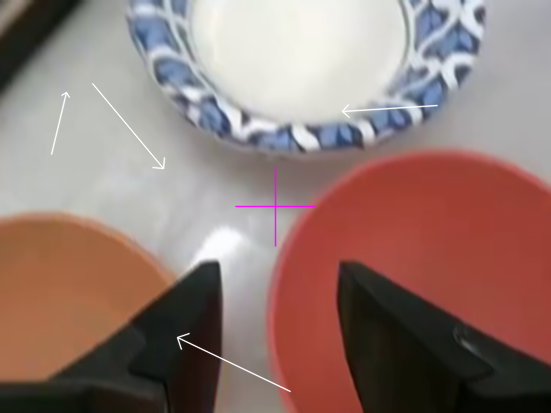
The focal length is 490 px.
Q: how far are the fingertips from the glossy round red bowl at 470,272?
approx 17.5 centimeters
